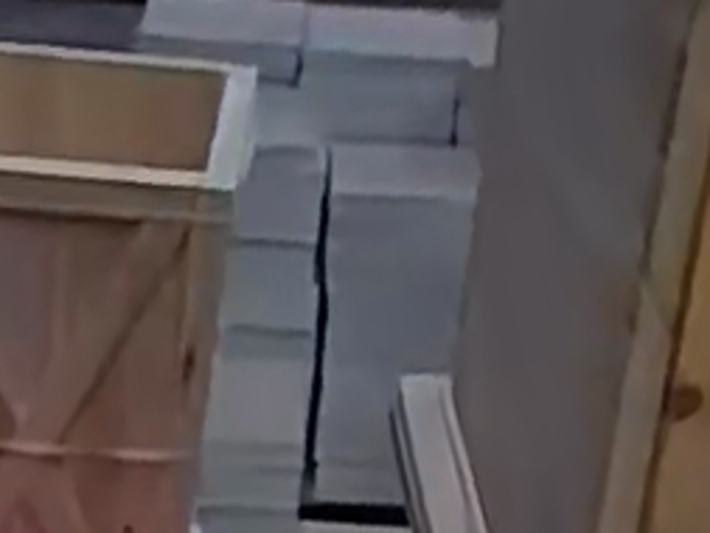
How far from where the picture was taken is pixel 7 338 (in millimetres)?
1054

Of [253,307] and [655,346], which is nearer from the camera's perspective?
[655,346]

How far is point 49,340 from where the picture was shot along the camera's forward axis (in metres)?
1.059

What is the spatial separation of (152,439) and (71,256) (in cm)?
13.3

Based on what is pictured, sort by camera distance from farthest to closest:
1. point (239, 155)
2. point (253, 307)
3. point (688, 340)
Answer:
1. point (253, 307)
2. point (239, 155)
3. point (688, 340)

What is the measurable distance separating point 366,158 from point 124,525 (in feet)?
3.688

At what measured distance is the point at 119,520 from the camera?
1.128 m

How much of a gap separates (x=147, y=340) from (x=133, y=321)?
0.050 ft

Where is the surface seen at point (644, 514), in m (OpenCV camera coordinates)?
(0.112, 0.096, 0.670)

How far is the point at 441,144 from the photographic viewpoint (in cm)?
214.3

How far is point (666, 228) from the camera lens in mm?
624

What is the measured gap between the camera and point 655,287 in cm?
63.5

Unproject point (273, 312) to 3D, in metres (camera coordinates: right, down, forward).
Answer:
(-0.093, 0.053, 1.981)

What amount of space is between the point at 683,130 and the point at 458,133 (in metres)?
1.512

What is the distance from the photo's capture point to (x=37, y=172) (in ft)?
3.241

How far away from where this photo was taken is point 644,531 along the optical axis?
0.677 metres

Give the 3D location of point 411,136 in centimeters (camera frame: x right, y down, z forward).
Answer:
(7.0, -16.3, 214.6)

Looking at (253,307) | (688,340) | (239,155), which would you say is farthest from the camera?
(253,307)

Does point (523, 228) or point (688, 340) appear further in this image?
point (523, 228)

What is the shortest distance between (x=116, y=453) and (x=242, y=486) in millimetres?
807

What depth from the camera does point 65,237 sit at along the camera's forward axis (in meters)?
1.017

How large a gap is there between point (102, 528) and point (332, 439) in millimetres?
865
